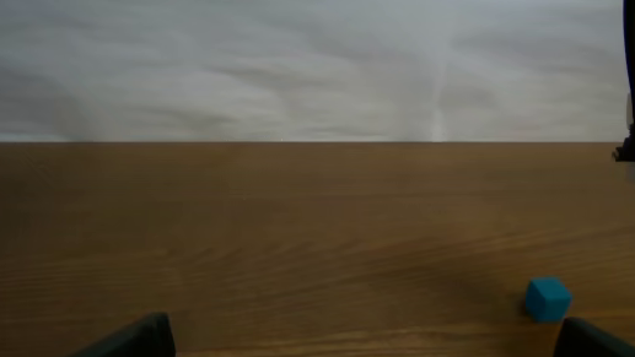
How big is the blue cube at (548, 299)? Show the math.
True size ≈ 3.9 cm
Opposite edges: (548, 276), (548, 322)
Size in pixels = 322 - 276 = 46 px
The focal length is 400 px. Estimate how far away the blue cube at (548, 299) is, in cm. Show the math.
Distance = focal length · true size / size in pixels = 400 · 3.9 / 46 = 33.9 cm
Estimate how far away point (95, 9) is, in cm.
50.1
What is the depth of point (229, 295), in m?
0.346
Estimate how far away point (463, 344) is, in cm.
32.0
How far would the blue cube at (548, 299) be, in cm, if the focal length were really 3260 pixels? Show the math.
Distance = focal length · true size / size in pixels = 3260 · 3.9 / 46 = 276.4 cm
